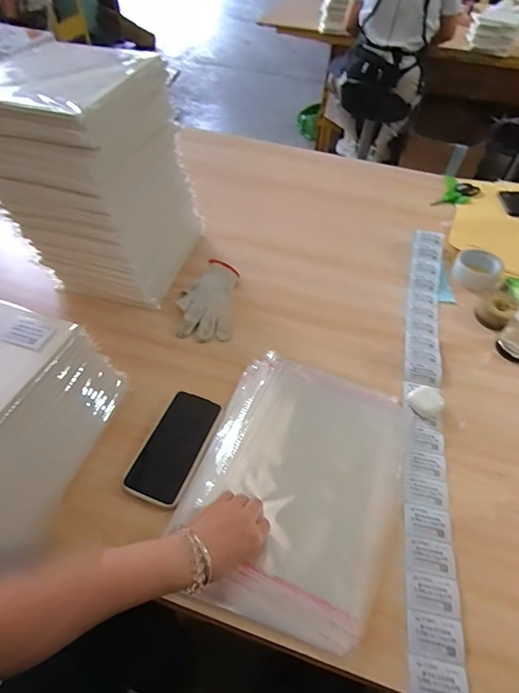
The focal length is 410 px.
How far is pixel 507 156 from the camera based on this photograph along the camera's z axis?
1913 mm

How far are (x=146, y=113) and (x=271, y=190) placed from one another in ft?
1.73

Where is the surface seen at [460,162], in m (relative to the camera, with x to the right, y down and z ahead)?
(0.921, -0.842, 1.888)

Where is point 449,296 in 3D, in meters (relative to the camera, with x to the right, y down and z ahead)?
(0.371, -0.097, 0.806)

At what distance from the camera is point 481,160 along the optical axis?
1.90 metres

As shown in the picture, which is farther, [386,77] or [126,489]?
[386,77]

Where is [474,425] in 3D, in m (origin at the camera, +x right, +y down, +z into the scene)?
(0.321, 0.118, 0.617)

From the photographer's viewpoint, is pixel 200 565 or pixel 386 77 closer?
pixel 200 565

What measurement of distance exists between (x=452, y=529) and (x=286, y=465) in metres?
0.22

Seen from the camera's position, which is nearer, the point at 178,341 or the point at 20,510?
the point at 20,510

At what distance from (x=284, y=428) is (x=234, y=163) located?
817 millimetres

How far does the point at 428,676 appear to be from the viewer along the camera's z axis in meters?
0.42

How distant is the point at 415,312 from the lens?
77.7 centimetres

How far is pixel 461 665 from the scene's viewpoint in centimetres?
42.7

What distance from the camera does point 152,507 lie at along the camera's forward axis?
0.51m

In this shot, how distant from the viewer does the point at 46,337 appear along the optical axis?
475mm

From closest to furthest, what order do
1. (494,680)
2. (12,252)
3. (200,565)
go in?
(200,565)
(494,680)
(12,252)

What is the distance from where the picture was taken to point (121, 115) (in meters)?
0.53

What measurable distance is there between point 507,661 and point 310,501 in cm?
25.9

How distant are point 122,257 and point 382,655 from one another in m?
0.61

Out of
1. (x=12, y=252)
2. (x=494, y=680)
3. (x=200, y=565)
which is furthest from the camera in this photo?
(x=12, y=252)

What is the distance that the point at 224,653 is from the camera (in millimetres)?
825

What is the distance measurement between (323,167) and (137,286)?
723mm
